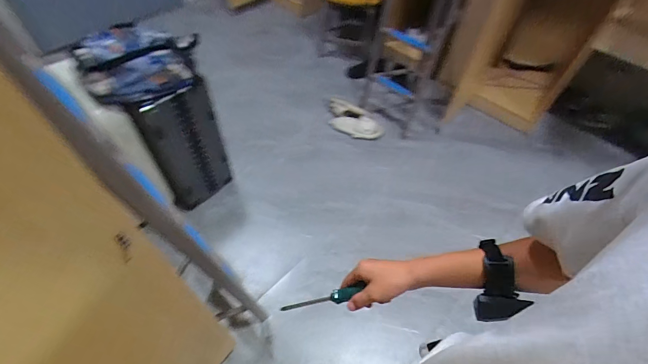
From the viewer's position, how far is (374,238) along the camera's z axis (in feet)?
4.822

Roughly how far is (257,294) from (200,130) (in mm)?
693

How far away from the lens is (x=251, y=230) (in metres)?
1.471

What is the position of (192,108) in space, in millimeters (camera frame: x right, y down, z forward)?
(-471, -262, 1186)

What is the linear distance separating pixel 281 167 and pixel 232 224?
1.246 feet

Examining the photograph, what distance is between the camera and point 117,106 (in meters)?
1.080

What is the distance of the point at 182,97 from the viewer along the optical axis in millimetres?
1134

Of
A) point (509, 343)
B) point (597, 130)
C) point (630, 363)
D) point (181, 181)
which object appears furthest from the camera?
point (597, 130)

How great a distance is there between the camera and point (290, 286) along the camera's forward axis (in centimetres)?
132.1

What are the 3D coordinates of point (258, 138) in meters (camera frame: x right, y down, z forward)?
(-0.340, -0.227, 1.724)

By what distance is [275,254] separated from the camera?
1.442 metres

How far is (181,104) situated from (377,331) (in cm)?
108.8

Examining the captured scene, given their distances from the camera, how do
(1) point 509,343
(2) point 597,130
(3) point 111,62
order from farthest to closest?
(2) point 597,130, (3) point 111,62, (1) point 509,343

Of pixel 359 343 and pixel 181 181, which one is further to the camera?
pixel 181 181

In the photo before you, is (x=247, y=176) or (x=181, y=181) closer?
(x=181, y=181)

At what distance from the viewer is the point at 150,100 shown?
43.14 inches

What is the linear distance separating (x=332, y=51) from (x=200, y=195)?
1.152m

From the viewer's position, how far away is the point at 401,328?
4.116ft

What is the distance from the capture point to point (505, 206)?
156.1cm

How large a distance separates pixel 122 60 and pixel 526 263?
1.164 metres

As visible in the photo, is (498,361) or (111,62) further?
(111,62)

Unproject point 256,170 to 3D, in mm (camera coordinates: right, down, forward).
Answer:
(-331, -56, 1628)

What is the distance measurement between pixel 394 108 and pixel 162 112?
3.797 ft
